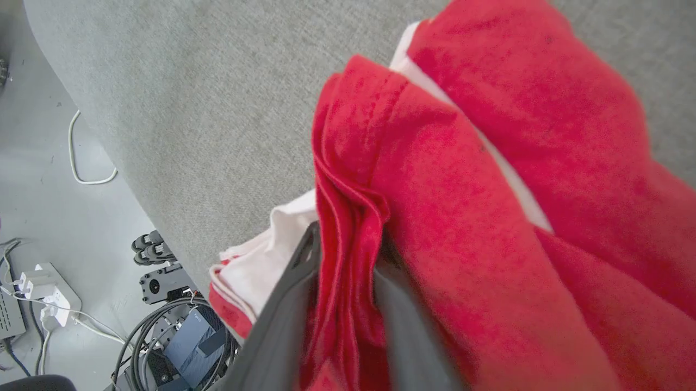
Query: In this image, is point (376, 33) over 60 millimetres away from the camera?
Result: yes
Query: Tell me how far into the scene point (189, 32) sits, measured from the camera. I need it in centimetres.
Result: around 13.3 centimetres
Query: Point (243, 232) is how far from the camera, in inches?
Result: around 5.3 inches
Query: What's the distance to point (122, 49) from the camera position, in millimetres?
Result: around 156 millimetres
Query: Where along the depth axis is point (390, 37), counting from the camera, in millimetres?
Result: around 99 millimetres
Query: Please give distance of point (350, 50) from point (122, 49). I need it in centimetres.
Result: around 14.9 centimetres
